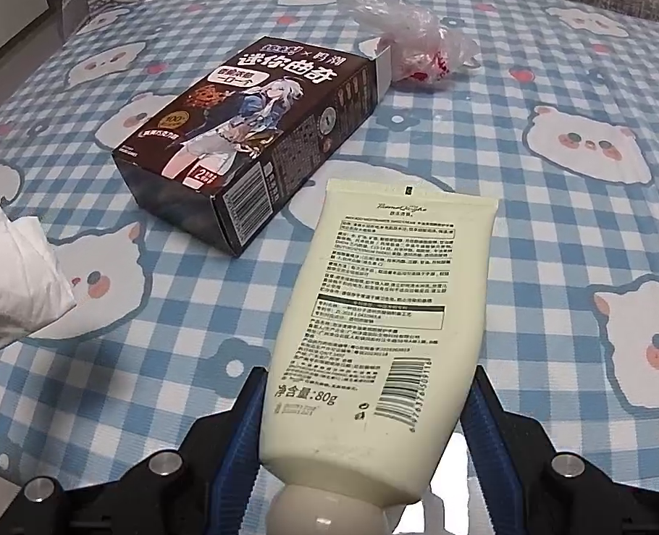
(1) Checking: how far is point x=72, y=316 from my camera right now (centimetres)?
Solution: About 22.4 centimetres
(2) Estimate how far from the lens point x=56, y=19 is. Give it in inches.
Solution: About 88.5 inches
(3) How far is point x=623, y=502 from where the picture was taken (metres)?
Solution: About 0.057 metres
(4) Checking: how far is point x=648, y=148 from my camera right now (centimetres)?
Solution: About 26.9 centimetres
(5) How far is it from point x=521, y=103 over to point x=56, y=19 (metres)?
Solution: About 3.197 metres
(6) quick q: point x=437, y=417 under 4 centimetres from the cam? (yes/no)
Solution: No
